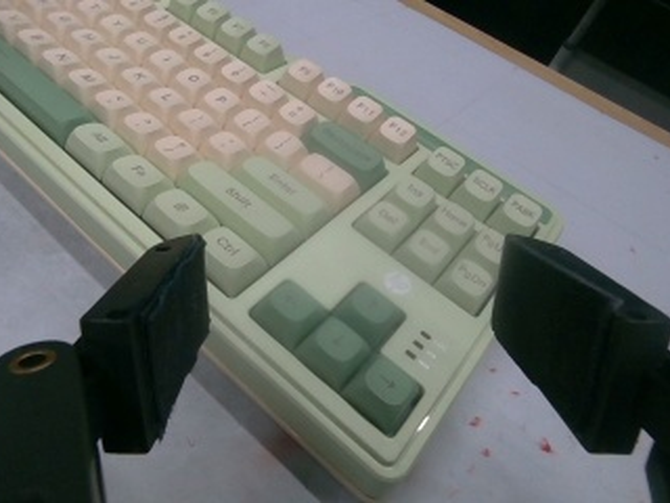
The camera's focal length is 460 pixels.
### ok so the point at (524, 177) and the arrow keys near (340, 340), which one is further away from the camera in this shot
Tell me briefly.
The point at (524, 177), I'd say.

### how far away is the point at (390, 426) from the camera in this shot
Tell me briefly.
About 0.132 meters.

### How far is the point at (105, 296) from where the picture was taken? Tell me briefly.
Maybe 0.071 meters.

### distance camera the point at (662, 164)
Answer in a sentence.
The depth is 0.352 meters.

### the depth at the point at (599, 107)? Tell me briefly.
Roughly 0.421 meters.

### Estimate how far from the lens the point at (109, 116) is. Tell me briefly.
About 0.180 meters.

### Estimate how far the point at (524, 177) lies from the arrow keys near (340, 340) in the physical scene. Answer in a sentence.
My estimate is 0.203 meters.

